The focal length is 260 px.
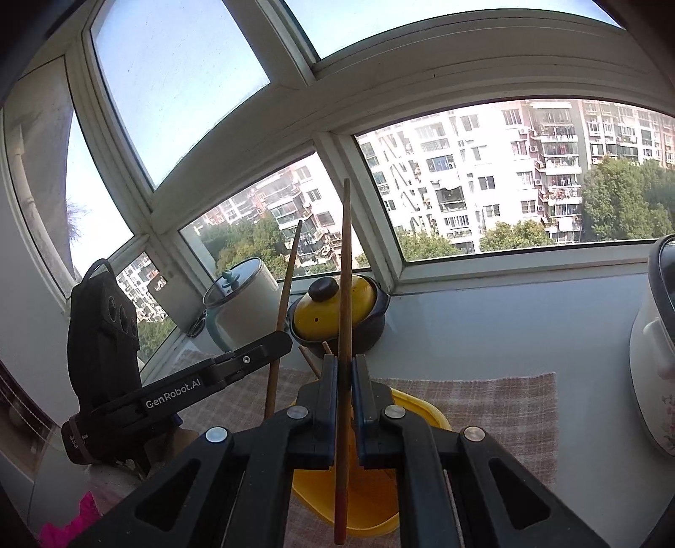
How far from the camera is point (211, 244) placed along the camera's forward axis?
29.72 inches

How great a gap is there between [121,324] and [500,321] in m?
0.464

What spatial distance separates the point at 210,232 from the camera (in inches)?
28.30

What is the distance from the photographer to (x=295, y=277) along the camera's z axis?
0.697m

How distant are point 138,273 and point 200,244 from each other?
267mm

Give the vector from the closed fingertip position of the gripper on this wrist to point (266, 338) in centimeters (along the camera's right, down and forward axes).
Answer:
(-5.2, -0.5, 4.5)

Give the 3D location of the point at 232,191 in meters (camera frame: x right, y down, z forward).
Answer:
(-0.252, -0.238, 0.537)

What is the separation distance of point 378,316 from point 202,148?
19.93 inches

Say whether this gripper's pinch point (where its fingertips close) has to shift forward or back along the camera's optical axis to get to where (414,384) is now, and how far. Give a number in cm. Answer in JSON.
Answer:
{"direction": "forward", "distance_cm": 21.0}

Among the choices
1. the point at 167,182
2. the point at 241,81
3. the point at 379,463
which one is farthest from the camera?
the point at 167,182

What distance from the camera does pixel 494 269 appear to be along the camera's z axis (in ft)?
1.381

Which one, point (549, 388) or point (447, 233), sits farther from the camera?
point (447, 233)

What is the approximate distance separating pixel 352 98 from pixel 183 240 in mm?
751

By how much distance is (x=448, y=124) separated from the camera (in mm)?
319

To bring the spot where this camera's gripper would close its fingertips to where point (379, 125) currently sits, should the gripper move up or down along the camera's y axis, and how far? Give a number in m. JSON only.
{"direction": "up", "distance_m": 0.304}

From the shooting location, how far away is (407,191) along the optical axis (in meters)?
0.431

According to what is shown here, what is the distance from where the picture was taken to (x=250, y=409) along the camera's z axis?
0.427 meters

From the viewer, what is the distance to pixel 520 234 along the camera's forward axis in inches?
15.35

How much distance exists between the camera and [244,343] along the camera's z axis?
534 mm

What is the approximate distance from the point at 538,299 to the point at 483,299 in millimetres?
103

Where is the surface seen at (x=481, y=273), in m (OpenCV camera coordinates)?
(0.264, -0.038, 0.435)

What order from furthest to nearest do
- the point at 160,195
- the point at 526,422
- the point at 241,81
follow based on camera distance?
1. the point at 160,195
2. the point at 241,81
3. the point at 526,422

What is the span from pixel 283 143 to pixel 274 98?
0.086 meters

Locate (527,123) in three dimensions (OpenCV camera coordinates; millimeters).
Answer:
(291, -264, 258)

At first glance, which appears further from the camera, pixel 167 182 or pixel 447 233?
pixel 167 182

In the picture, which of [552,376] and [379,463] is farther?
[552,376]

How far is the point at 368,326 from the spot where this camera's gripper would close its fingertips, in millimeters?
266
